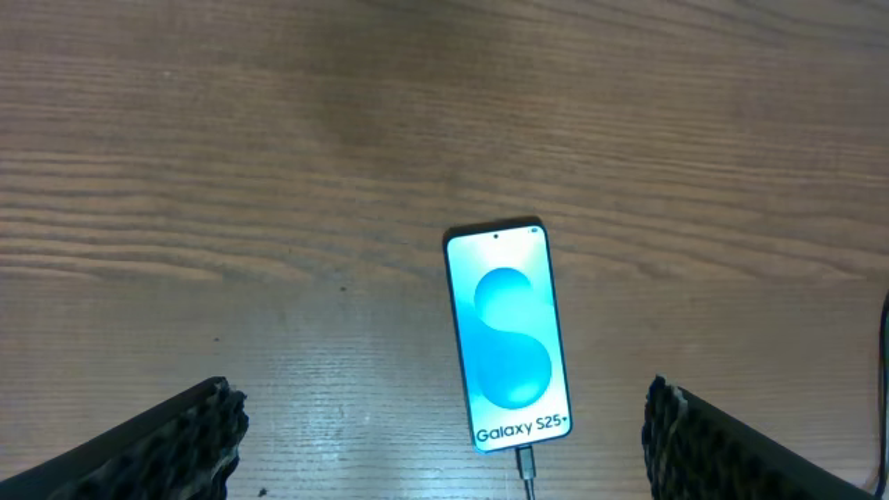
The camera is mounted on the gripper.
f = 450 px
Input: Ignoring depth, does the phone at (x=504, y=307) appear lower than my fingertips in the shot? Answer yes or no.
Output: No.
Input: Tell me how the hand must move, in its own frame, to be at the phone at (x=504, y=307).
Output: 4.0 cm right, then 10.4 cm down, then 19.8 cm forward.
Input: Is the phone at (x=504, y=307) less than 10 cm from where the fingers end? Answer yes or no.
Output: No.
